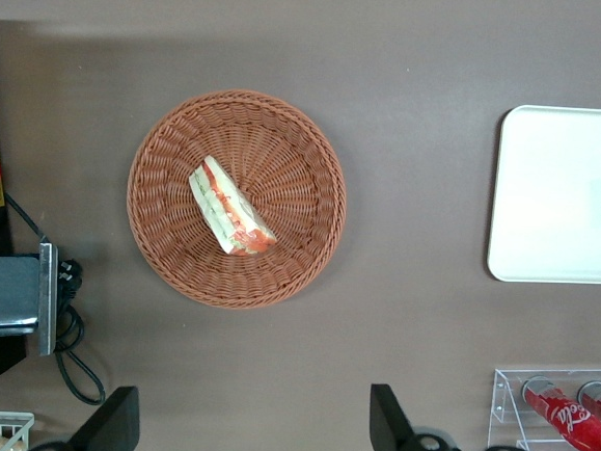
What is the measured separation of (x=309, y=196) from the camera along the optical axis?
0.585 metres

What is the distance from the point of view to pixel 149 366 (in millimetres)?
626

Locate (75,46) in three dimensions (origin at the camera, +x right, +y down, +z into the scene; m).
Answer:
(-0.314, -0.250, 0.570)

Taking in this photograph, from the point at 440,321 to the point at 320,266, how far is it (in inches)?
8.95

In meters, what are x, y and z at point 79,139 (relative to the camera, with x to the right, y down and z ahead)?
(-0.317, -0.123, 0.584)

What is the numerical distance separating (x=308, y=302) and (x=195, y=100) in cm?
33.2

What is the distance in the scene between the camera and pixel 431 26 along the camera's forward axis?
0.575 meters

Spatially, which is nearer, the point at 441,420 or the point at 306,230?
the point at 306,230

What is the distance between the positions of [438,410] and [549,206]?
14.55 inches

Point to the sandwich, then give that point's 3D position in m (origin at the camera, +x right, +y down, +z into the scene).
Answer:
[230, 208], at (-0.085, -0.021, 0.496)

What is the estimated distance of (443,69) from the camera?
1.909ft

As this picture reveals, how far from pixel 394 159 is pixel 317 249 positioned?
0.588 feet

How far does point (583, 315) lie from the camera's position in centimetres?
62.9

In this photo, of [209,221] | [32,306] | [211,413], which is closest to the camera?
[209,221]

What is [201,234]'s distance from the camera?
0.591 meters

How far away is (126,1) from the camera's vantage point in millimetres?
564

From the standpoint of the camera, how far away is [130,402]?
13.4cm
